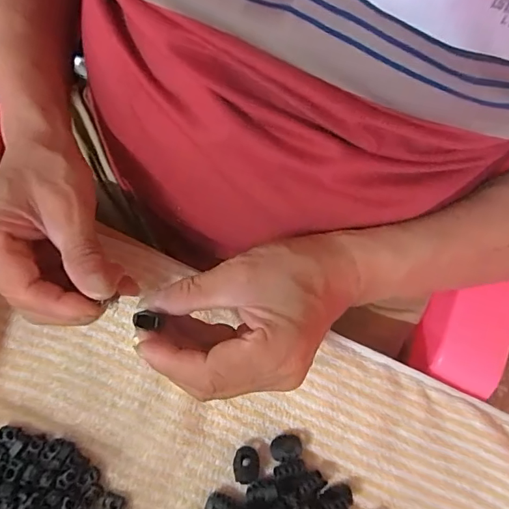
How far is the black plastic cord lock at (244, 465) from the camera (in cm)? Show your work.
Opposite edges: (246, 445), (246, 485)
Physical span ≈ 2.7 cm
Span in the image = 485 - 445 = 40 px
Focal length ≈ 450 px
Depth = focal length × physical span / span in the image = 450 × 2.7 / 40 = 30.4 cm
